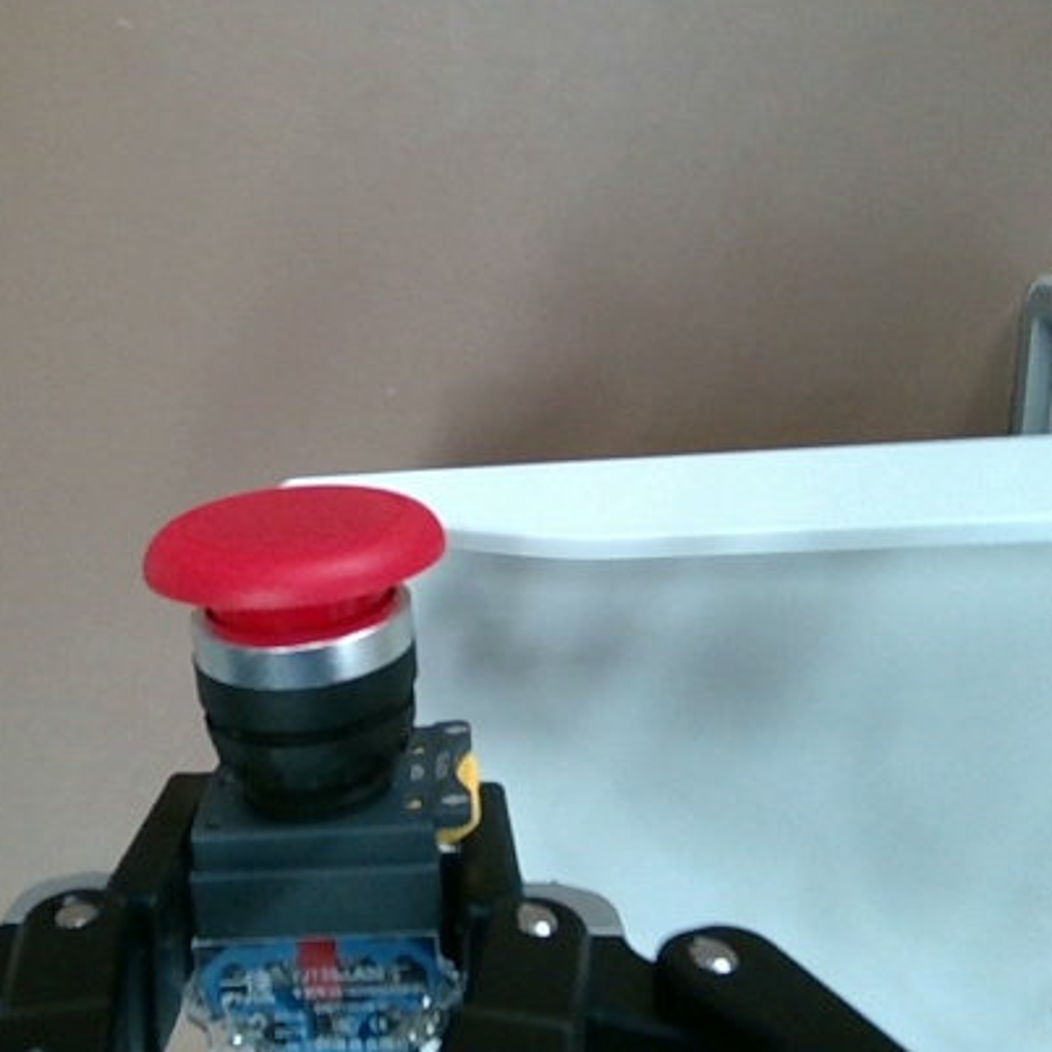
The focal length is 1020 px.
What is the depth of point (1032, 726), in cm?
22.9
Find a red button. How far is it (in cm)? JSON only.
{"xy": [286, 566], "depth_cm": 12.1}
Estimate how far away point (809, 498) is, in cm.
19.5
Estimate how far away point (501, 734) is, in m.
0.25
